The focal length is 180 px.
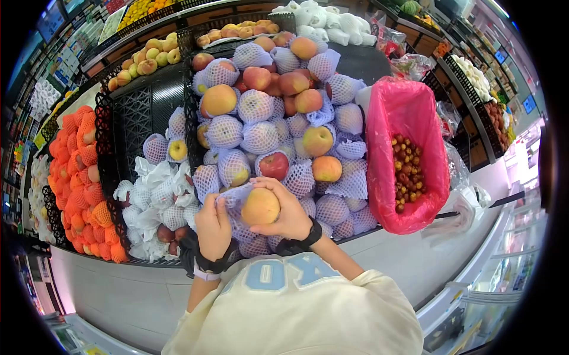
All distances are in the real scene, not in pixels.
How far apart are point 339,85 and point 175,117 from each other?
0.447 m

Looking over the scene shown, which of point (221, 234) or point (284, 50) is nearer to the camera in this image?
point (221, 234)

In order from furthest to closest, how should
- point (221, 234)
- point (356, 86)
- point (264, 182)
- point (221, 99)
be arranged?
point (356, 86)
point (221, 99)
point (264, 182)
point (221, 234)

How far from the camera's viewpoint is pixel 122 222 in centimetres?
43.9

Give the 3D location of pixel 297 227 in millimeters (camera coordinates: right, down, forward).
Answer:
(40, 105, 305)

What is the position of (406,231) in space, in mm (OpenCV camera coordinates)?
(394, 190, 413)

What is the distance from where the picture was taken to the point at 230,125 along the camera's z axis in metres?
0.399

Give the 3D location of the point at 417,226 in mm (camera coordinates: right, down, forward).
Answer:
(449, 185, 418)

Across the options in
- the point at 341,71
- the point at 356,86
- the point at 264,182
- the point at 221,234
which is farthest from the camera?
the point at 341,71

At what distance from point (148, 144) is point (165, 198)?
0.537ft

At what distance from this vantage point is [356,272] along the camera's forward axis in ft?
1.043

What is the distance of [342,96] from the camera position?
41.6 cm

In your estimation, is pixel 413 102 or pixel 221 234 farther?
pixel 413 102

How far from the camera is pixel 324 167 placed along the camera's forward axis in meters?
0.430

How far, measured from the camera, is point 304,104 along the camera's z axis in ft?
1.361

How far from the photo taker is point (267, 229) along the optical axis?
293mm

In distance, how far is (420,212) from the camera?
40.7 cm

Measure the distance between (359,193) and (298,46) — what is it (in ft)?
1.427

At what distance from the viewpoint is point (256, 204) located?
29.4 cm

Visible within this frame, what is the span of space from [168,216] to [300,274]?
1.389 feet

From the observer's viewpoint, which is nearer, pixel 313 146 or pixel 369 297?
pixel 369 297

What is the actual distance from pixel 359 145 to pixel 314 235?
24.3cm

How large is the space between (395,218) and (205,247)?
0.454m
